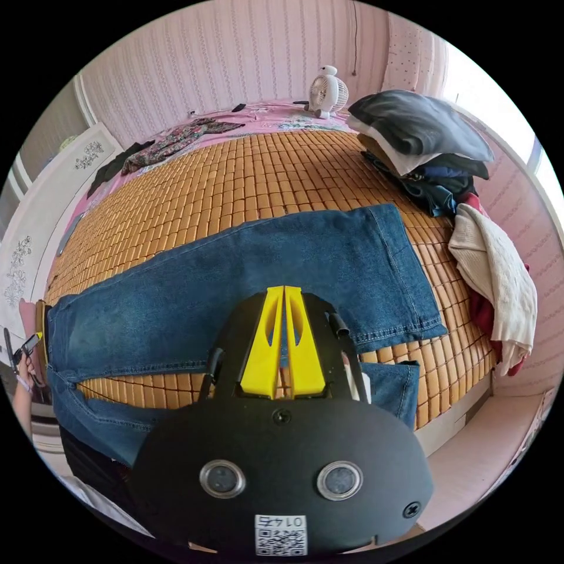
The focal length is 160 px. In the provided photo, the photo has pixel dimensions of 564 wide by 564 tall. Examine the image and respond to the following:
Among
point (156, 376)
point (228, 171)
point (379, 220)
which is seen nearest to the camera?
point (156, 376)

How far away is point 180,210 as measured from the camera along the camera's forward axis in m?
0.326

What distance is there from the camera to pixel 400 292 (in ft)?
0.698

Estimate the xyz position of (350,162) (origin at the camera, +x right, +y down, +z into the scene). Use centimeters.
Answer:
(19.7, -35.9, 36.8)

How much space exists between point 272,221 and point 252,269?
97 mm

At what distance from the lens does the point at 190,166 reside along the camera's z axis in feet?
1.376

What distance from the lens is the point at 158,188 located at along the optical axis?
38.8cm

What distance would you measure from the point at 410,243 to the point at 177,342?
1.397 ft

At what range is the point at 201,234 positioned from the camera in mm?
286

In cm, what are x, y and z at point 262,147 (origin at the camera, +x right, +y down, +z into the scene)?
(-6.6, -45.6, 42.2)

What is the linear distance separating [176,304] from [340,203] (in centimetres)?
35.3

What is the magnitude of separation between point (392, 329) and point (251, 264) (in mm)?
226

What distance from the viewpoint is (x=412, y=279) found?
0.218 metres

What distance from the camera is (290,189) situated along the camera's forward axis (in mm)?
319

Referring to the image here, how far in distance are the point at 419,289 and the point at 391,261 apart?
0.067m

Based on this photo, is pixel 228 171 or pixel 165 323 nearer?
pixel 165 323

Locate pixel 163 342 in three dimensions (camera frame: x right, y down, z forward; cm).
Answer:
(-18.3, 8.6, 20.4)

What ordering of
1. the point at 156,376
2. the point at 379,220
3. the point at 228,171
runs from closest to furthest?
the point at 156,376 < the point at 379,220 < the point at 228,171

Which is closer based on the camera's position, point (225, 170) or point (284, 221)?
point (284, 221)

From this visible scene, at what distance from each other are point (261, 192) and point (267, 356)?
0.344 metres

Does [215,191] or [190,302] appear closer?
[190,302]

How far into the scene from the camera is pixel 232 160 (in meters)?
0.397

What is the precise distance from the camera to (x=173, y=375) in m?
0.190
